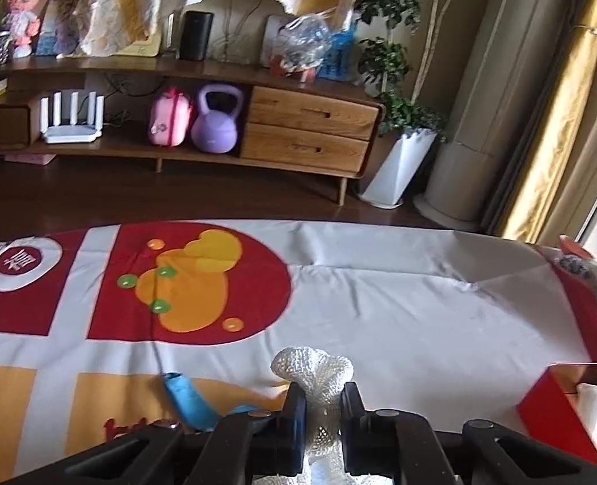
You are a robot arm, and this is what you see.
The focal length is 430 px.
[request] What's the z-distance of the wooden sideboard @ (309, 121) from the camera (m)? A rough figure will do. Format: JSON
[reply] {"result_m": 1.6}
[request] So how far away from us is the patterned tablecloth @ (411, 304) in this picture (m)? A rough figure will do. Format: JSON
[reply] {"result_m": 0.5}
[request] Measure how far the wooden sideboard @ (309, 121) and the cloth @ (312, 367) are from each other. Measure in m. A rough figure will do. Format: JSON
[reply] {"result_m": 1.5}
